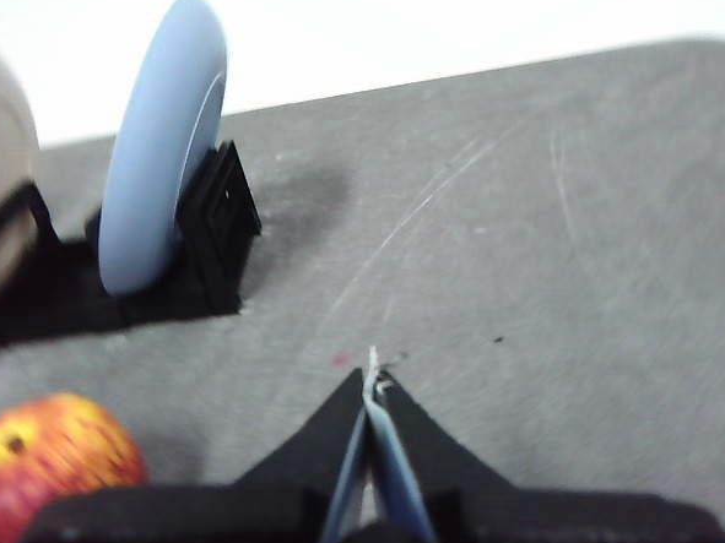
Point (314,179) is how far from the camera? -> 53.3 cm from the camera.
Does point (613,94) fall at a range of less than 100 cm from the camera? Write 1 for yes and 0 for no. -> 1
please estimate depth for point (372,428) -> Looks like 11.1 cm.
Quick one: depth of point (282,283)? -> Estimated at 39.1 cm.
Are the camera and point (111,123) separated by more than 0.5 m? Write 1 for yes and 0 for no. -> 1
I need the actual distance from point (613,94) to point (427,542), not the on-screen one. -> About 60.2 cm apart.
